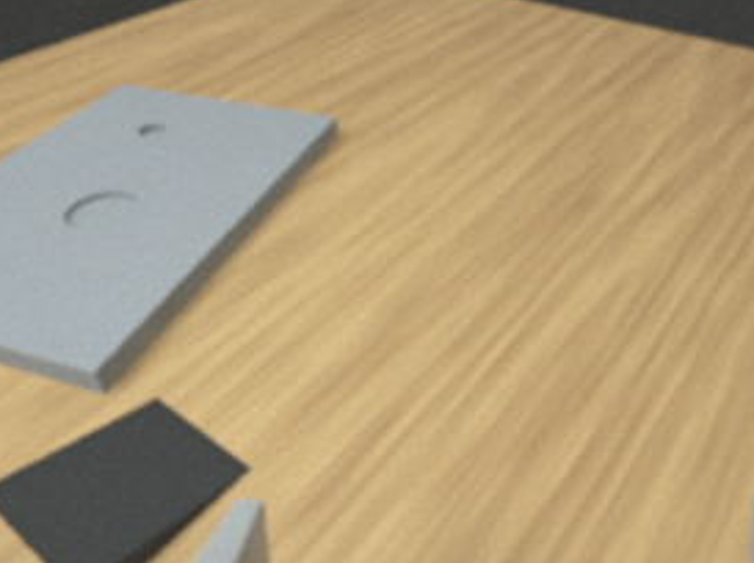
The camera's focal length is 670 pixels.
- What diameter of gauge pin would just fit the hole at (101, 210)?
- 35mm.
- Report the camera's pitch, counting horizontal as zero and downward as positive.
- 40 degrees.
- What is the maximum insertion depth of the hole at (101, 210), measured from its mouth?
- 3mm.
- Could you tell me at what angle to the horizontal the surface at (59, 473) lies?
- 13 degrees.
